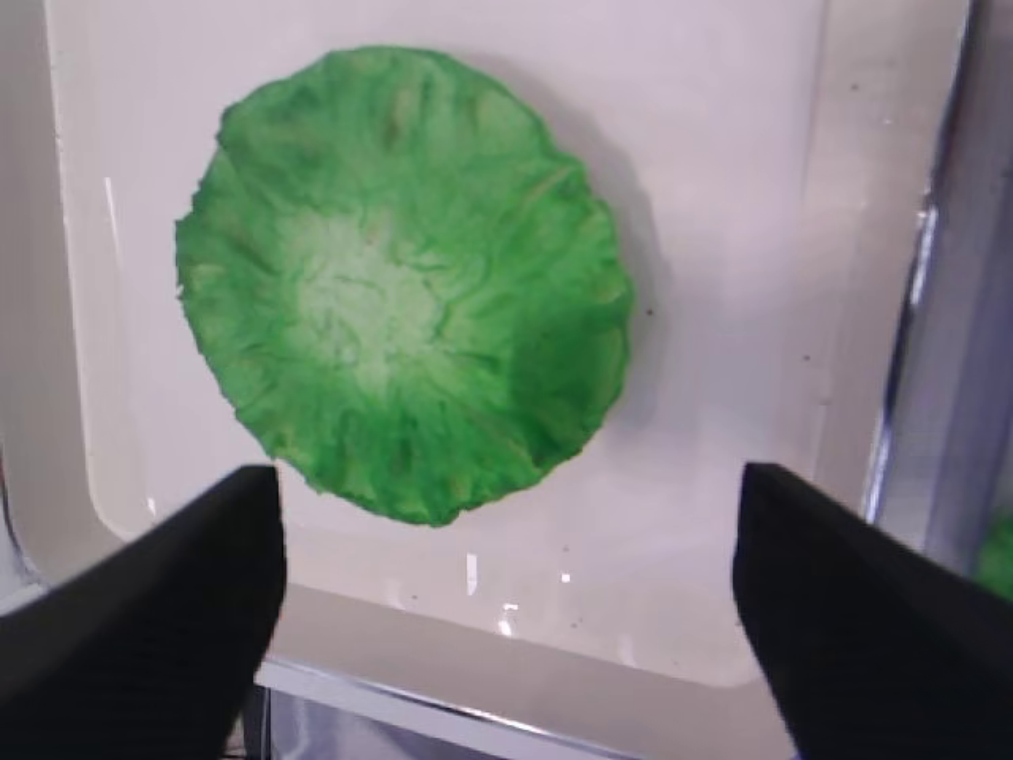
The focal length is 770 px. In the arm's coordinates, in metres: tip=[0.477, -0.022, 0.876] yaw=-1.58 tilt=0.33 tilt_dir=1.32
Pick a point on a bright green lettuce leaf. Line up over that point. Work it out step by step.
Bright green lettuce leaf: pixel (405, 296)
Where the gripper would land: (594, 386)
Offset right in the image ≈ -0.050 m
Offset up in the image ≈ 0.017 m
Image right, in the arm's axes = (cos(yaw), sin(yaw)) = (cos(-1.58), sin(-1.58)) = (-0.009, -1.000)
Image up, in the arm's axes = (-sin(yaw), cos(yaw)) = (1.000, -0.009)
Move = offset right * image right + offset up * image up = -0.050 * (-0.009, -1.000) + 0.017 * (1.000, -0.009) = (0.017, 0.050) m
Target = tip + move = (0.477, -0.022) + (0.017, 0.050) = (0.494, 0.028) m
Distance to move = sqrt(0.017^2 + 0.050^2) = 0.053 m
Already lined up (within 0.02 m)? 0.053 >= 0.02, so no
